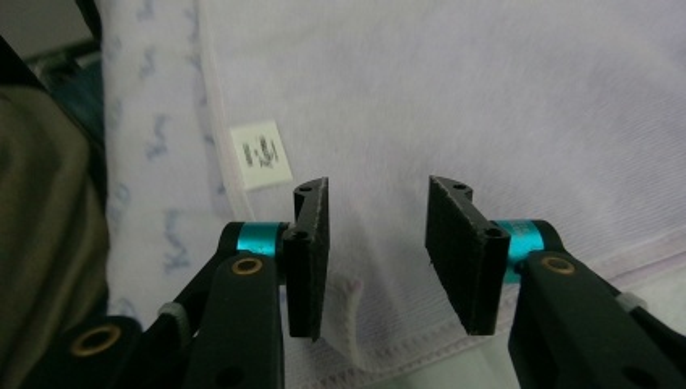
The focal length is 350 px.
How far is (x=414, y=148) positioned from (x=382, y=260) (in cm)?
6.2

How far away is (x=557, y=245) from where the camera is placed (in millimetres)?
79

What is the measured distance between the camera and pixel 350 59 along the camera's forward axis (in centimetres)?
20.9

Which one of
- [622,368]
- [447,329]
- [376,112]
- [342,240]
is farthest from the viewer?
[376,112]

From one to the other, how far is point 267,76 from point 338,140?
0.196 feet

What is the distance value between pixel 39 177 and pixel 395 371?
9.75 inches

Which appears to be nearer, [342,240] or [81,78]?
[342,240]

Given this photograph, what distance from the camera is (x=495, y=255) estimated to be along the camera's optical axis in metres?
0.073

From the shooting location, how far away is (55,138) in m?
0.256

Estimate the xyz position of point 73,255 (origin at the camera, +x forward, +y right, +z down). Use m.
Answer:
(0.221, -0.170, 0.039)

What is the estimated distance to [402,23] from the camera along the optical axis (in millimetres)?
216

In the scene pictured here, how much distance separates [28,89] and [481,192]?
0.374m

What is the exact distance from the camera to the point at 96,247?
0.748 ft

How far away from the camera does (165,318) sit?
0.063 metres

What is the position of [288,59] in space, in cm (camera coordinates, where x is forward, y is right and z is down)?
(21.0, -3.2, -8.0)

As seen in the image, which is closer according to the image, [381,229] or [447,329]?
[447,329]

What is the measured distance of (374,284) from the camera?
160 millimetres

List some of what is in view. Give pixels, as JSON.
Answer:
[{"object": "small white label", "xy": [261, 153]}]
